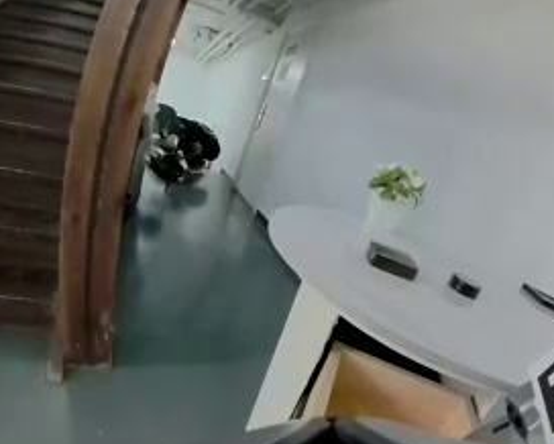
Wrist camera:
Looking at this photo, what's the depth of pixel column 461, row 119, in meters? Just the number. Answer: 1.245
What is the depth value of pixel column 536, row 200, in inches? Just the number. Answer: 34.3
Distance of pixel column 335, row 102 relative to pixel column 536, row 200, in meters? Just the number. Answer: 1.696
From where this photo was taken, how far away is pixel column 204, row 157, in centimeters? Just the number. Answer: 433.0
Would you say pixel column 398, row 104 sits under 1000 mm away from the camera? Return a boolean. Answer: False
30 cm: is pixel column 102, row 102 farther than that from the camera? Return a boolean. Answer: True
